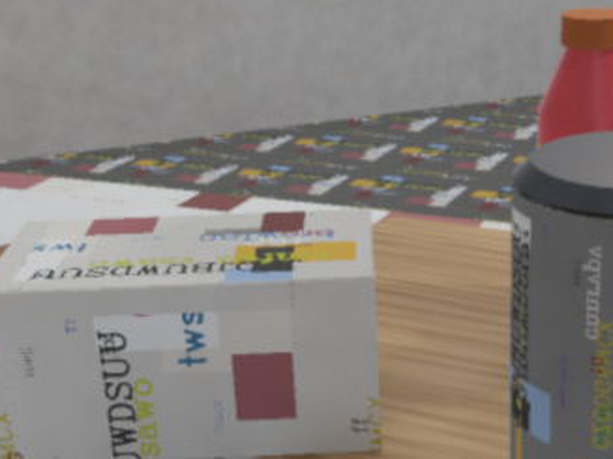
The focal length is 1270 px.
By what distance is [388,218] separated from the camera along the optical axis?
755 mm

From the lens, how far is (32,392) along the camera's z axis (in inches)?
18.88

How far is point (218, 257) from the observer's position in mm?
489

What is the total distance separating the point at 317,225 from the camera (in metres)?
0.519

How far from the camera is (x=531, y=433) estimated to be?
0.267m

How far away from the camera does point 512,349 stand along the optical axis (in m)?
0.272

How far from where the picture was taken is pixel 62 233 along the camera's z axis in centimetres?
52.8
